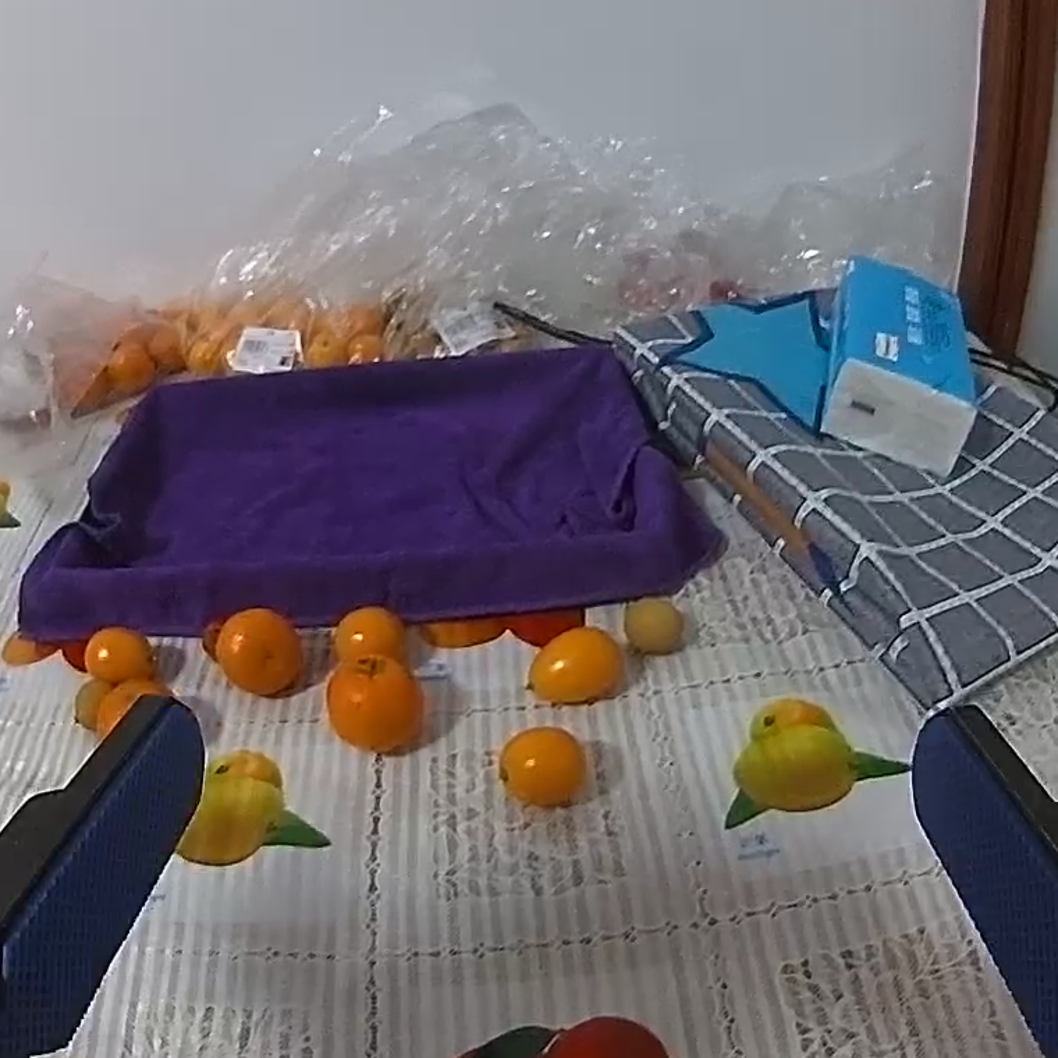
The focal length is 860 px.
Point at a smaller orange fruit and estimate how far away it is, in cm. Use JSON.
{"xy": [543, 763], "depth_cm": 31.8}
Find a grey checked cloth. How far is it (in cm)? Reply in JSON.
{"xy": [961, 574], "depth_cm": 39.2}
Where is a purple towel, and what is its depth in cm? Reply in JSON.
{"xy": [451, 486], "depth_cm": 50.2}
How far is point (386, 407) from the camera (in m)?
0.574
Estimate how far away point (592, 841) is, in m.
0.313
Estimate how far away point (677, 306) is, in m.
0.627
